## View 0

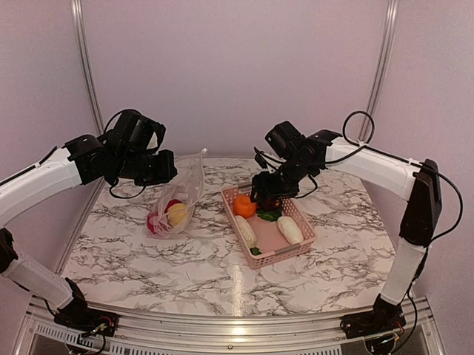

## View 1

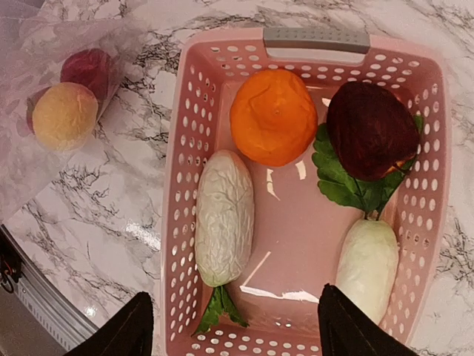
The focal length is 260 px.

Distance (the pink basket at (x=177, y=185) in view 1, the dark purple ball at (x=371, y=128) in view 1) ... 15cm
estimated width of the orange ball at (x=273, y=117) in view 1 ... 7cm
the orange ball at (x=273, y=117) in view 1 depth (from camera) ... 19cm
